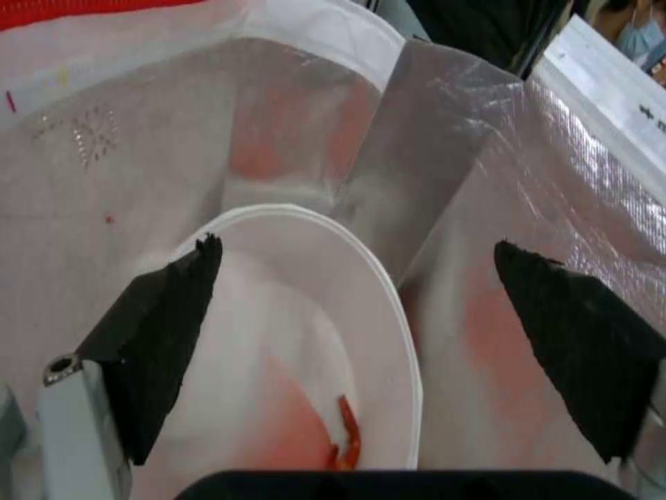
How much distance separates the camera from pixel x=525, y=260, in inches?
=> Depth: 4.2 inches.
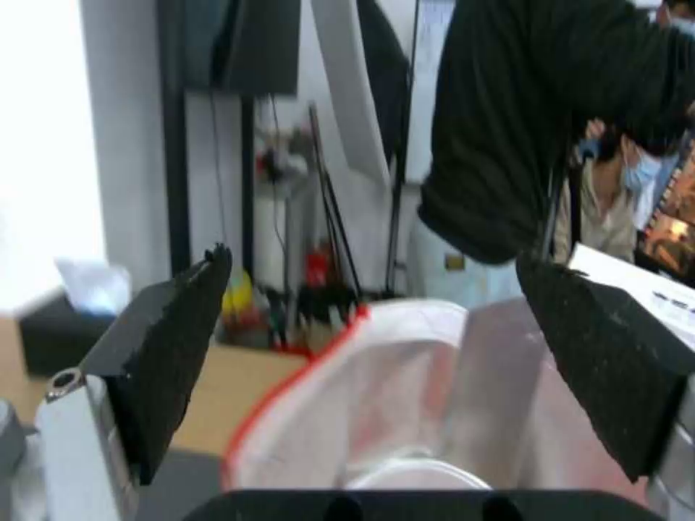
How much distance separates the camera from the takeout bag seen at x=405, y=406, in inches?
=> Depth: 12.6 inches.
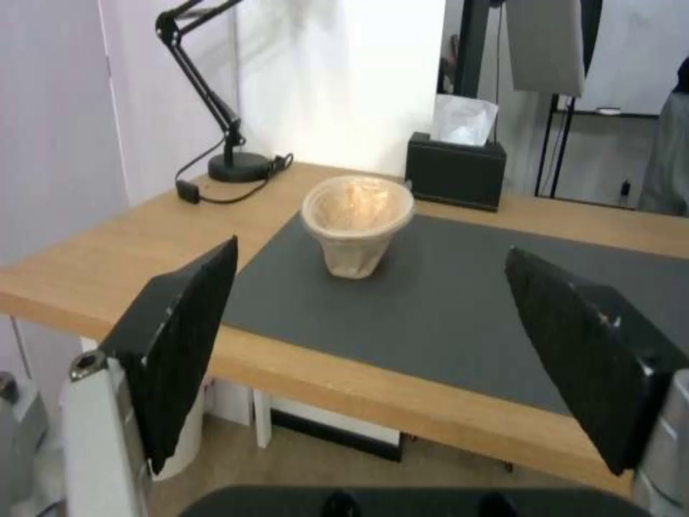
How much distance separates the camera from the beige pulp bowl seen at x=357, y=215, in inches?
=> Depth: 21.8 inches.
